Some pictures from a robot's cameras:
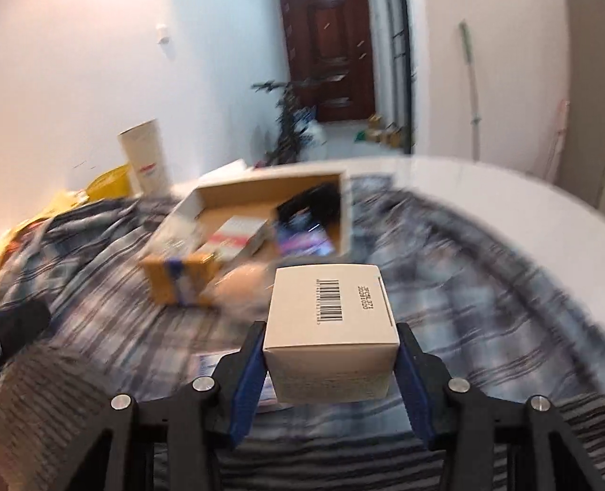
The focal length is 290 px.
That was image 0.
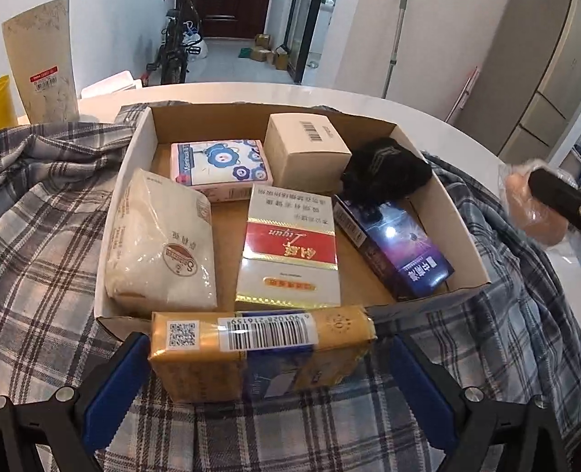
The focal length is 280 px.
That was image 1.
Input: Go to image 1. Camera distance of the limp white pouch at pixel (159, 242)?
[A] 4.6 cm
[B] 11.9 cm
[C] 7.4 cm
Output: [B] 11.9 cm
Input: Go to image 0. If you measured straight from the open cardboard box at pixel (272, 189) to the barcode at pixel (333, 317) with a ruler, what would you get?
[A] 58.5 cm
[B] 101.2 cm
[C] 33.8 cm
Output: [C] 33.8 cm
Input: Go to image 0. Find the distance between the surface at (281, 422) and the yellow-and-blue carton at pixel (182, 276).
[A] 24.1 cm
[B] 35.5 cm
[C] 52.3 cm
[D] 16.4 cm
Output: [D] 16.4 cm
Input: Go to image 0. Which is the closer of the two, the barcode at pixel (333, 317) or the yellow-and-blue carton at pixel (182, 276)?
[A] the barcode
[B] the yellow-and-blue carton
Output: [A] the barcode
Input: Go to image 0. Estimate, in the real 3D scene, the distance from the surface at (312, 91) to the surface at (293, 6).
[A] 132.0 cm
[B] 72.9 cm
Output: [A] 132.0 cm
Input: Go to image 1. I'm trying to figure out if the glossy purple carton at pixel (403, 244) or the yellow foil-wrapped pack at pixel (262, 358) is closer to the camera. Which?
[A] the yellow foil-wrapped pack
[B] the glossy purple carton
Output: [A] the yellow foil-wrapped pack
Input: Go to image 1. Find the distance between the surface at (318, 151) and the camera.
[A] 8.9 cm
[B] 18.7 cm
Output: [B] 18.7 cm
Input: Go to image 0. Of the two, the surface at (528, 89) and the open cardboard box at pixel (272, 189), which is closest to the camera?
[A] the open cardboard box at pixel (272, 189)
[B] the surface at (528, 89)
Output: [A] the open cardboard box at pixel (272, 189)
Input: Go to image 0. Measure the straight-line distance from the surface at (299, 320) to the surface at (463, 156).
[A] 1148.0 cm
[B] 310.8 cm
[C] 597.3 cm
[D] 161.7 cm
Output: [D] 161.7 cm
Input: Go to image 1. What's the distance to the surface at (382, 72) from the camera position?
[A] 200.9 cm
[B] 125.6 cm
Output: [B] 125.6 cm
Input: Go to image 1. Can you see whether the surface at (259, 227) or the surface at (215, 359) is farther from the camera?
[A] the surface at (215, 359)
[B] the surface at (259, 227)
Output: [B] the surface at (259, 227)
